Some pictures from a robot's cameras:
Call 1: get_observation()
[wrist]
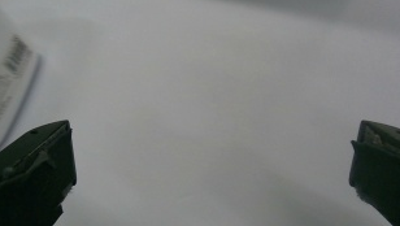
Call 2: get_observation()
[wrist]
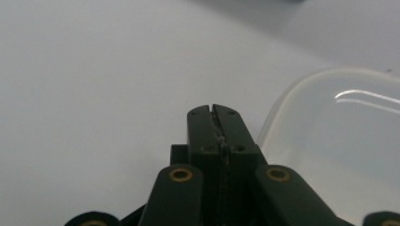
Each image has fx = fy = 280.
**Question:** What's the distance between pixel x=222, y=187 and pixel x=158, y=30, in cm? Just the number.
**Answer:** 15.9

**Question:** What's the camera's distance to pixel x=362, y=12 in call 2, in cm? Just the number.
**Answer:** 20.3

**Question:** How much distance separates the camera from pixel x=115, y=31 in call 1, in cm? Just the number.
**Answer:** 21.5

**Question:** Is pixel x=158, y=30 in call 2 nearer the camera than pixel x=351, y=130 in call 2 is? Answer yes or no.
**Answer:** no

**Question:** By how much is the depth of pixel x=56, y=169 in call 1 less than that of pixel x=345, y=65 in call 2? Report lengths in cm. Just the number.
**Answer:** 11.0

